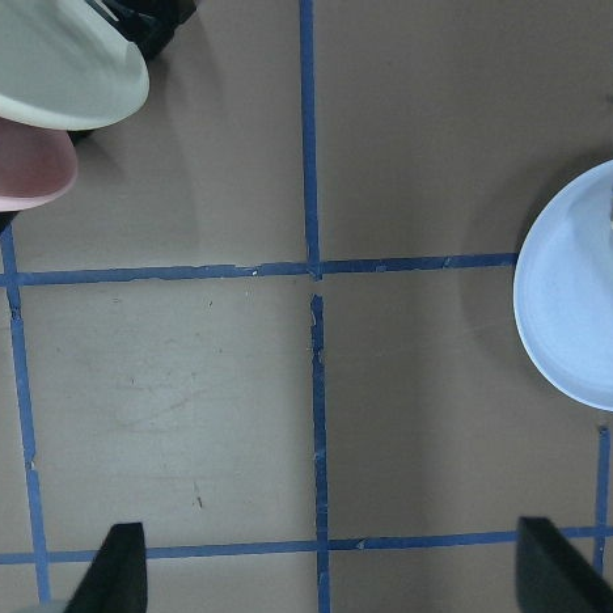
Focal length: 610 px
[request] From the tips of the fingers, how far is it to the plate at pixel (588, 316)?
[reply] roughly 41.1cm
